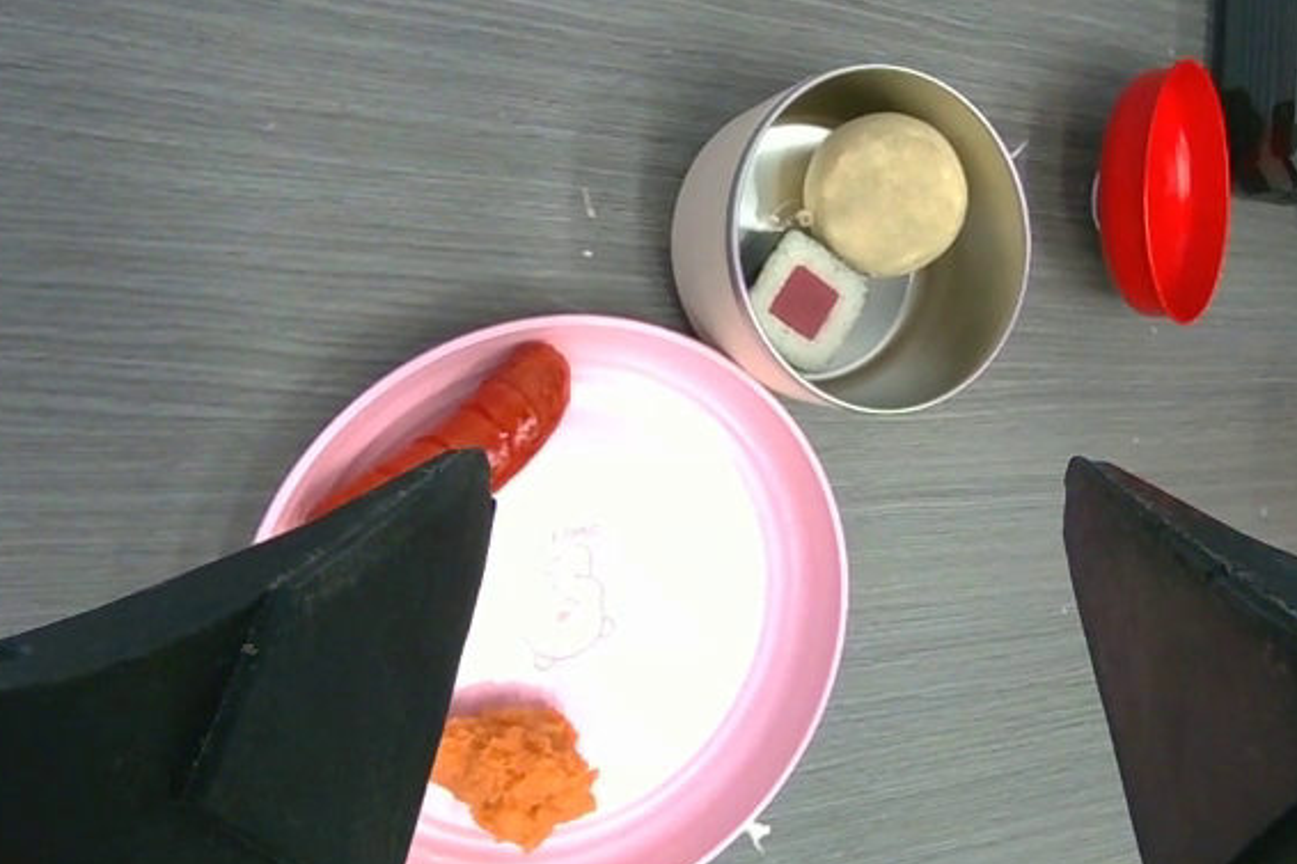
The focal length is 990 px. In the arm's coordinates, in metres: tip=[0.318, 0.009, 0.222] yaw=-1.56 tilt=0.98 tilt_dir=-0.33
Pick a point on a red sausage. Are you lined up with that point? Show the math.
Red sausage: at (502, 422)
Spot straight below the gripper: (526, 420)
Gap right in the image ≈ -0.008 m
Gap up in the image ≈ -0.001 m
Image right, in the arm's axes = (cos(yaw), sin(yaw)) = (cos(-1.56), sin(-1.56)) = (0.011, -1.000)
Image up, in the arm's axes = (-sin(yaw), cos(yaw)) = (1.000, 0.011)
Move = gap right × image right + gap up × image up = -0.008 × (0.011, -1.000) + (-0.001) × (1.000, 0.011) = (-0.001, 0.008) m
Goal = tip + move = (0.318, 0.009) + (-0.001, 0.008) = (0.317, 0.017) m
Length of the move = √((-0.001)² + 0.008²) = 0.008 m
Lined up (within 0.02 m)? 0.008 < 0.02, so yes
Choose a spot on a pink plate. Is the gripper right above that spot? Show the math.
Pink plate: at (658, 613)
Spot straight below the gripper: (526, 420)
Gap right in the image ≈ 0.052 m
Gap up in the image ≈ -0.071 m
Image right, in the arm's axes = (cos(yaw), sin(yaw)) = (cos(-1.56), sin(-1.56)) = (0.011, -1.000)
Image up, in the arm's axes = (-sin(yaw), cos(yaw)) = (1.000, 0.011)
Move = gap right × image right + gap up × image up = 0.052 × (0.011, -1.000) + (-0.071) × (1.000, 0.011) = (-0.070, -0.053) m
Goal = tip + move = (0.318, 0.009) + (-0.070, -0.053) = (0.248, -0.044) m
Length of the move = √((-0.070)² + (-0.053)²) = 0.088 m
Lined up (within 0.02 m)? 0.088 ≥ 0.02, so no
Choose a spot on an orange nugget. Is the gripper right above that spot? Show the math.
Orange nugget: at (509, 766)
Spot straight below the gripper: (526, 420)
Gap right in the image ≈ -0.005 m
Gap up in the image ≈ -0.106 m
Image right, in the arm's axes = (cos(yaw), sin(yaw)) = (cos(-1.56), sin(-1.56)) = (0.011, -1.000)
Image up, in the arm's axes = (-sin(yaw), cos(yaw)) = (1.000, 0.011)
Move = gap right × image right + gap up × image up = -0.005 × (0.011, -1.000) + (-0.106) × (1.000, 0.011) = (-0.106, 0.004) m
Goal = tip + move = (0.318, 0.009) + (-0.106, 0.004) = (0.212, 0.013) m
Length of the move = √((-0.106)² + 0.004²) = 0.106 m
Lined up (within 0.02 m)? 0.106 ≥ 0.02, so no
